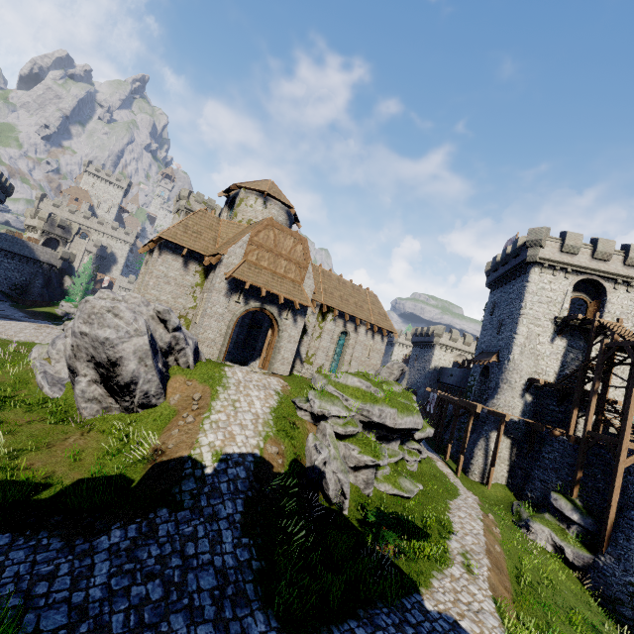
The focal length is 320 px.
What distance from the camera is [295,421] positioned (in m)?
15.0

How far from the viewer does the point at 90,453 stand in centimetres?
1152

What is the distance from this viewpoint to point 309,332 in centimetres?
2522

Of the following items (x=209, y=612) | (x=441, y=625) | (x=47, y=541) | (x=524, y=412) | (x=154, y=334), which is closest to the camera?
(x=209, y=612)

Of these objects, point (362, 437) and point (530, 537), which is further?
point (530, 537)

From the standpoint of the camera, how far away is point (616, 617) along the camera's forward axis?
50.8 ft

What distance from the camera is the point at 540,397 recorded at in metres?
27.3

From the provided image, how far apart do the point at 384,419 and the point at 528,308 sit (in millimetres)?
20143

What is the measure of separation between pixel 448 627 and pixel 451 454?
88.1 feet

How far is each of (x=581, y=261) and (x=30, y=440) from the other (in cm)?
3888

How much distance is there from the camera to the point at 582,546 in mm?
17969

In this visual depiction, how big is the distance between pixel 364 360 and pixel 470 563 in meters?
18.1

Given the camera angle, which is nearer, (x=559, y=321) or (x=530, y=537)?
(x=530, y=537)

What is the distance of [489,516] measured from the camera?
18.4 meters

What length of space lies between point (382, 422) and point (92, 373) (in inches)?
551

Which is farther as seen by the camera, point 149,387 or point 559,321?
point 559,321

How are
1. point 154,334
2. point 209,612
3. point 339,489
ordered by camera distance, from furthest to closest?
point 154,334 > point 339,489 > point 209,612

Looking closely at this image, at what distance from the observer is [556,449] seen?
22797mm

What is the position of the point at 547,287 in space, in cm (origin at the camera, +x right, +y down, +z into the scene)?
(2081, -264, 2864)

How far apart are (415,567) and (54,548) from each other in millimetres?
10687

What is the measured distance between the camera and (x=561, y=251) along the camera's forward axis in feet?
92.8

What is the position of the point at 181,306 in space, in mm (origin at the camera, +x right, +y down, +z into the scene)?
(-8431, -649, 19766)

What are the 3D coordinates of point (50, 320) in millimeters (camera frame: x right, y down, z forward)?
(-37162, 483, 44125)
